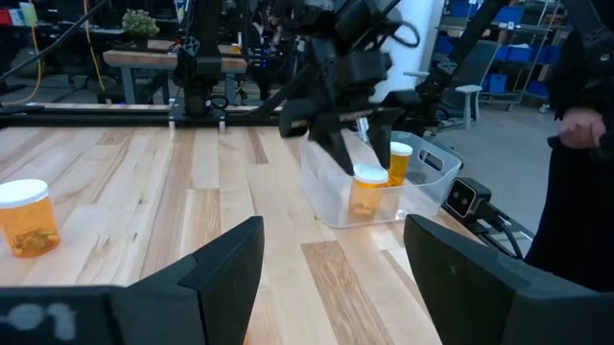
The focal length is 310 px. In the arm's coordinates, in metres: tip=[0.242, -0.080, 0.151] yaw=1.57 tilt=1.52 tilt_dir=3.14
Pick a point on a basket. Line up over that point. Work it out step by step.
Basket: pixel (422, 187)
Going straight down, the gripper lands: below the picture
Gap right in the picture ≈ 0.148 m
Gap up in the picture ≈ 0.280 m
Picture right, in the arm's axes = (cos(yaw), sin(yaw)) = (cos(1.57), sin(1.57)) = (0.001, 1.000)
Picture up, in the arm's axes = (-sin(yaw), cos(yaw)) = (-1.000, 0.001)
Move = gap right * picture right + gap up * picture up = 0.148 * (0.001, 1.000) + 0.280 * (-1.000, 0.001) = (-0.280, 0.148) m
Target = tip + move = (0.242, -0.080) + (-0.280, 0.148) = (-0.038, 0.068) m
Length of the move = sqrt((-0.280)^2 + 0.148^2) = 0.317 m
Lined up to begin with (within 0.02 m)? 0.317 >= 0.02, so no
